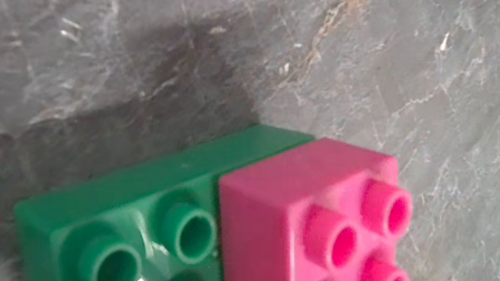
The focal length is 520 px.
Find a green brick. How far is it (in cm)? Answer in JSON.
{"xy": [126, 227], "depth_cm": 8.9}
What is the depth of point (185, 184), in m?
0.096
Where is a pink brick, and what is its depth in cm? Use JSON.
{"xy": [317, 208], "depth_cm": 9.0}
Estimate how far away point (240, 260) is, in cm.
9.7
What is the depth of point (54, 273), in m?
0.084
